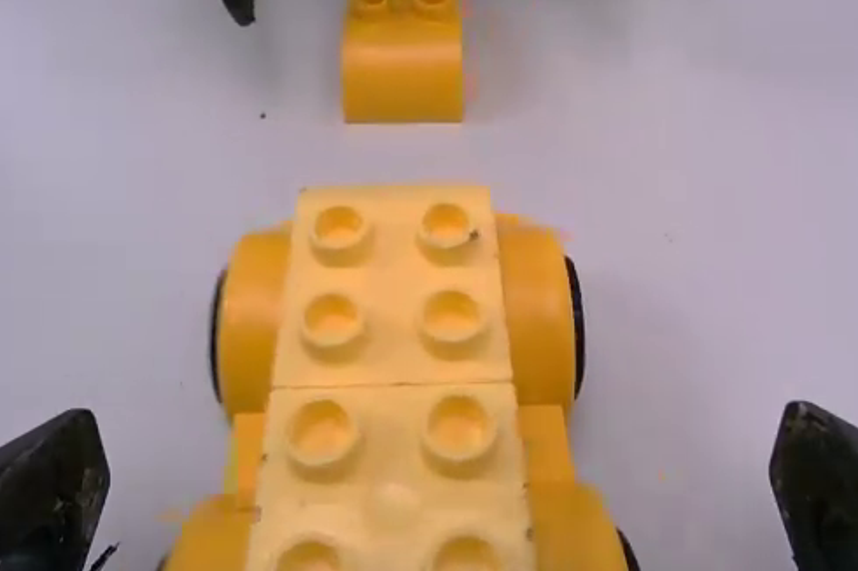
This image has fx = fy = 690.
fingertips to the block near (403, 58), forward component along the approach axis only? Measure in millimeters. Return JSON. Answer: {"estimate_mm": 103}
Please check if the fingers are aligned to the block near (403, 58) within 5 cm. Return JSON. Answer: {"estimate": true}
